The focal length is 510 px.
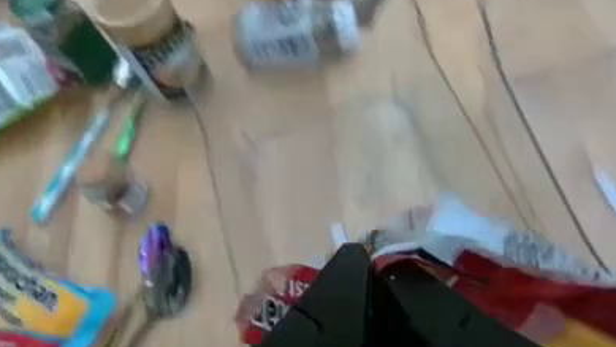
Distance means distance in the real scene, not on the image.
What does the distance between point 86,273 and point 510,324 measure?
0.40m

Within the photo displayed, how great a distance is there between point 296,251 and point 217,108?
165 millimetres

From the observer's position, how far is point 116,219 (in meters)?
0.44

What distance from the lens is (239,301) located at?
0.38 m

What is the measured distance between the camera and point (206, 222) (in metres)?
0.42

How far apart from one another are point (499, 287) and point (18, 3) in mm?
471

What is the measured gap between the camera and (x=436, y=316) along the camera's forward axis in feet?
0.23

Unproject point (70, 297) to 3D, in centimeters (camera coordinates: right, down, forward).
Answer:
(-17.2, 8.9, 37.0)

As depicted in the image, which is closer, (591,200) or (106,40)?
(591,200)

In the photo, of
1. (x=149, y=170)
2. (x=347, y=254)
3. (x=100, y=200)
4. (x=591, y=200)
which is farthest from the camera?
(x=149, y=170)

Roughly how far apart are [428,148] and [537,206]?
0.09 m

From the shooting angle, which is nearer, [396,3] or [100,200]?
[100,200]

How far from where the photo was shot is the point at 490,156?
1.311 feet

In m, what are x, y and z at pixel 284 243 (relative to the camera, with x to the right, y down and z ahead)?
(-0.018, 0.054, 0.399)

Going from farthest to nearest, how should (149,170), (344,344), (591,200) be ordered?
1. (149,170)
2. (591,200)
3. (344,344)

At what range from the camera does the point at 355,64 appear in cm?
47.1

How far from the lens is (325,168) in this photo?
0.42m

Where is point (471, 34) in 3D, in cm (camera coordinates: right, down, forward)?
(14.8, -12.6, 46.1)

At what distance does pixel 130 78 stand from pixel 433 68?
28.9cm

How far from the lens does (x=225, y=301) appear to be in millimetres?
384

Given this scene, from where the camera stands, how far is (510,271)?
96 millimetres

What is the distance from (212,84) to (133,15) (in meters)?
0.11

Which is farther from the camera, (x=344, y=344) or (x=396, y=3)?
(x=396, y=3)
